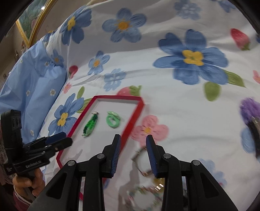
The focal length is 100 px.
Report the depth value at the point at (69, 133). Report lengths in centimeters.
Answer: 29.7
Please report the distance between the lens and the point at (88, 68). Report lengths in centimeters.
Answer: 46.5
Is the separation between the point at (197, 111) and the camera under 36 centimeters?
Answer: yes
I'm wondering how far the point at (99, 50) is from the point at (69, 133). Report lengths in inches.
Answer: 15.7
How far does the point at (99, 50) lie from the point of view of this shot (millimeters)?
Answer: 405
